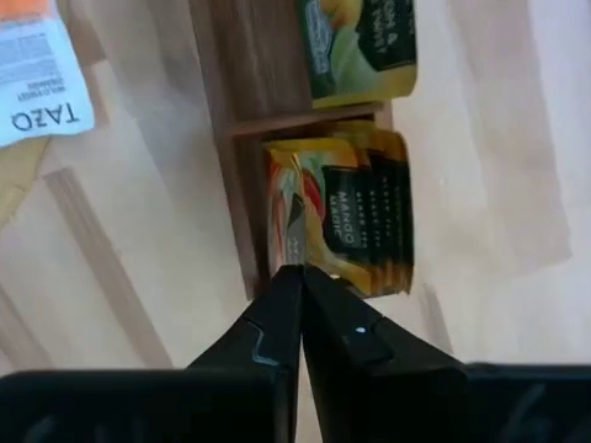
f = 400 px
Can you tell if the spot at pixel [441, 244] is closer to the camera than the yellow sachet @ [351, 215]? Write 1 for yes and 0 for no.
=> 0
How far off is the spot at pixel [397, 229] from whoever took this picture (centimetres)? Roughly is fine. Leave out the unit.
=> 16
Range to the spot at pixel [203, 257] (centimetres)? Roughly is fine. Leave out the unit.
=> 24
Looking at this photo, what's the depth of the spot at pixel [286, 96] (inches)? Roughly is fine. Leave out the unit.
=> 8
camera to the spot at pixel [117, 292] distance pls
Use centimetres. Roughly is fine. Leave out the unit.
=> 24
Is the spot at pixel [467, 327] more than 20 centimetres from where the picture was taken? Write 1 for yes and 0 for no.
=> 1
